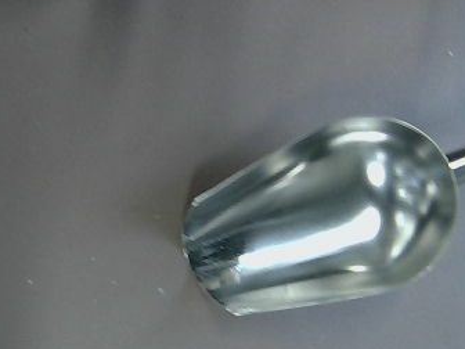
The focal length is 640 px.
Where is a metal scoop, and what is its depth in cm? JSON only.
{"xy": [343, 215], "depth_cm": 35.3}
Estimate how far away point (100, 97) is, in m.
0.367
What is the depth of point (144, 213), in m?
0.369
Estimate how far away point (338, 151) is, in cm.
34.6
